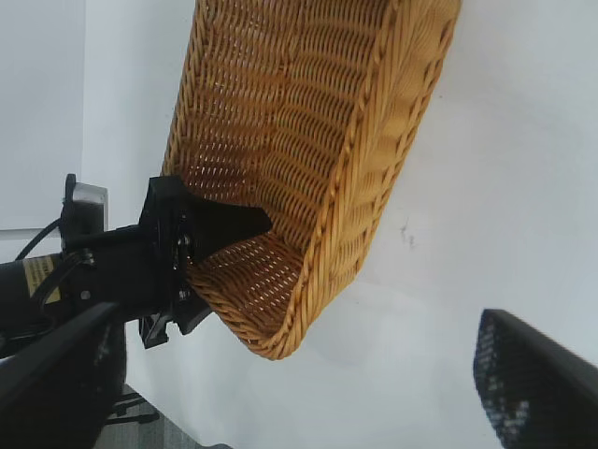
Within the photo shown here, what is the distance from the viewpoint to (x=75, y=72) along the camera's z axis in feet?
2.310

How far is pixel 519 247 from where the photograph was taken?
258mm

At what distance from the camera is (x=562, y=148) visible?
246 millimetres

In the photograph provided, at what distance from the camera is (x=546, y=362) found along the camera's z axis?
0.093 m

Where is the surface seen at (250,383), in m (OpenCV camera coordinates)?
(-0.044, 0.146, 0.415)

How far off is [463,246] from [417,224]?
3.3cm

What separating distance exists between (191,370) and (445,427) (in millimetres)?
282

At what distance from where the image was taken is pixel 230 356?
1.430 feet

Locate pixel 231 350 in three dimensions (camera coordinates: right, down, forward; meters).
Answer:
(-0.064, 0.123, 0.436)

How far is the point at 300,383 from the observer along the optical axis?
0.371m

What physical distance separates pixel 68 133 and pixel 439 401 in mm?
656

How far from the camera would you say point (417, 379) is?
0.974 ft

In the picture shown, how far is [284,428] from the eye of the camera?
0.384 meters

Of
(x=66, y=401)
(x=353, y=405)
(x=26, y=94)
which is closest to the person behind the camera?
(x=66, y=401)

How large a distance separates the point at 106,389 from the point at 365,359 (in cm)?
24.0

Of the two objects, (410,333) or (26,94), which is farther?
(26,94)

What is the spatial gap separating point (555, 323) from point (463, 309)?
4.8 centimetres

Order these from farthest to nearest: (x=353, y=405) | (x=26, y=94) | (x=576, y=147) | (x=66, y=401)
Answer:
(x=26, y=94) → (x=353, y=405) → (x=576, y=147) → (x=66, y=401)

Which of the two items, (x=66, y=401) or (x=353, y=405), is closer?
(x=66, y=401)

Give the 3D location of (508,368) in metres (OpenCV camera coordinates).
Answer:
(0.045, 0.034, 0.106)

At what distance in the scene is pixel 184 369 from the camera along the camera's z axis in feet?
1.616

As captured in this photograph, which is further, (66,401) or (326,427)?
(326,427)

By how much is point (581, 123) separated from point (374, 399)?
0.680ft
